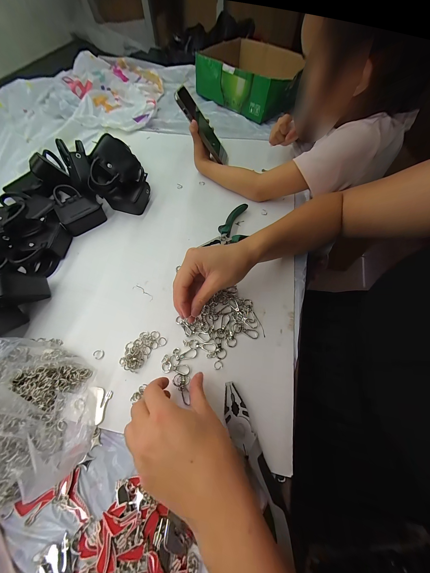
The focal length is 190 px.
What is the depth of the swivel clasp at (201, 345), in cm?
28.1
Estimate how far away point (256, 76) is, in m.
0.57
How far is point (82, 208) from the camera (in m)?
0.37
